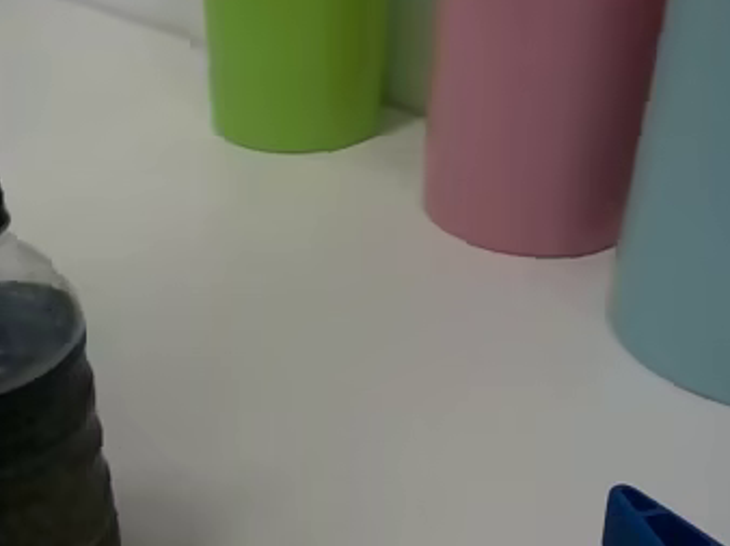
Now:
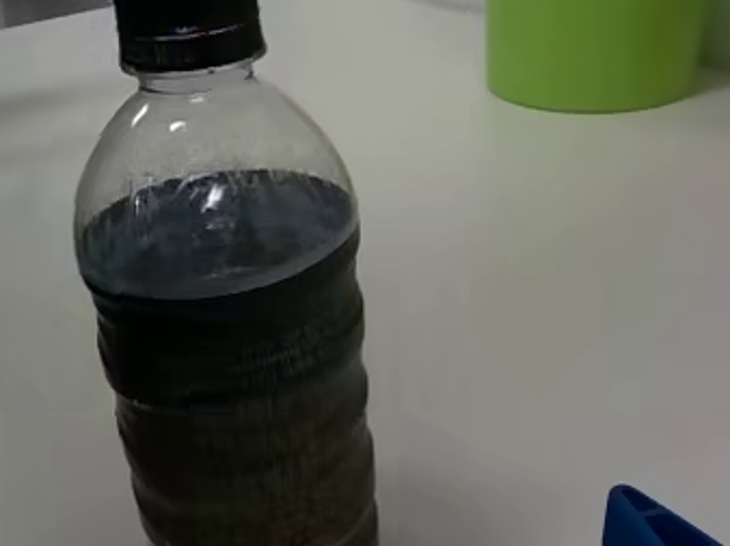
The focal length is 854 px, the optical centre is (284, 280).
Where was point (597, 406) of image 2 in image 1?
[284, 415]
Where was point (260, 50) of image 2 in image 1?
[6, 223]
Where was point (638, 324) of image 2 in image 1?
[318, 345]
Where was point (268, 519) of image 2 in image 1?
[34, 538]
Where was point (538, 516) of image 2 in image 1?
[239, 505]
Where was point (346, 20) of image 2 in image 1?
[86, 47]
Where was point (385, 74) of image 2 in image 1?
[123, 110]
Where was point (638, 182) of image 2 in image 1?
[328, 217]
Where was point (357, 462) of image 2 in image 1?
[97, 488]
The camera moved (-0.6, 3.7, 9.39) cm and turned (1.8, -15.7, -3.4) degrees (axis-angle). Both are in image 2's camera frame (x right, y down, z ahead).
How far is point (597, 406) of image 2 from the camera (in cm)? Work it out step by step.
Match in image 1: (284, 415)
Lens distortion: small
With the camera's turn undone = (284, 415) rotated by (-1.8, 15.7, 3.4) degrees = (515, 455)
Shift in x = 515 - 597 = -82 px
Pixels from centre = 515 - 284 = 231 px
Depth = (focal length * move right - pixels from centre * move ahead) / shift = (854 * (-0.6) - 231 * 9.39) / (-82) = (-512.4 - 2169.09) / (-82) = -2681.49 / (-82) = 32.7 cm
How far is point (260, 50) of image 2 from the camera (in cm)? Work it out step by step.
Match in image 1: (6, 223)
Lens distortion: small
With the camera's turn undone = (6, 223) rotated by (-1.8, 15.7, 3.4) degrees = (252, 243)
Shift in y = 243 - 50 = 193 px
Pixels from centre = 243 - 280 = -37 px
Depth = (focal length * move down - pixels from centre * move ahead) / shift = (854 * 3.7 - (-37) * 9.39) / 193 = (3159.8 - (-347.43)) / 193 = 3507.23 / 193 = 18.2 cm
